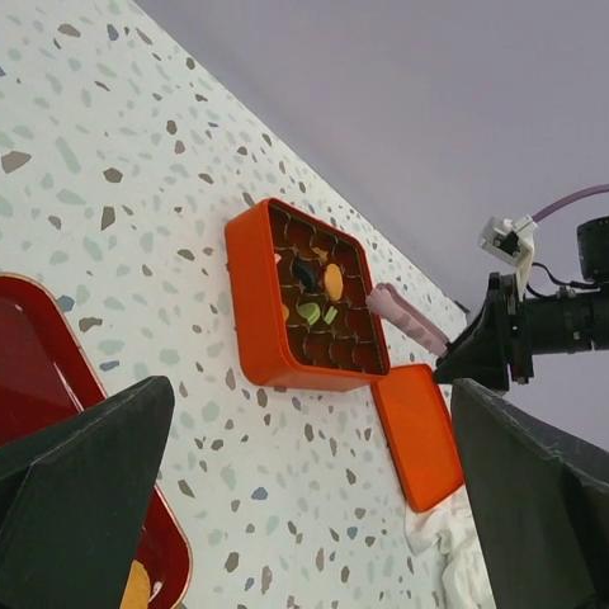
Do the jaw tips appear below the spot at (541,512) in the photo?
No.
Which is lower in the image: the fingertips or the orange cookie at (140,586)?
The orange cookie at (140,586).
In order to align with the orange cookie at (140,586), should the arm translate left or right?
Left.
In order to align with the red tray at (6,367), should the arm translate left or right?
Left.
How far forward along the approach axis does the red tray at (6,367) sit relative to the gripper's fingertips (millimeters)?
95 mm.
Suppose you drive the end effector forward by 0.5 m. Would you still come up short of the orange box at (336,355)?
No.
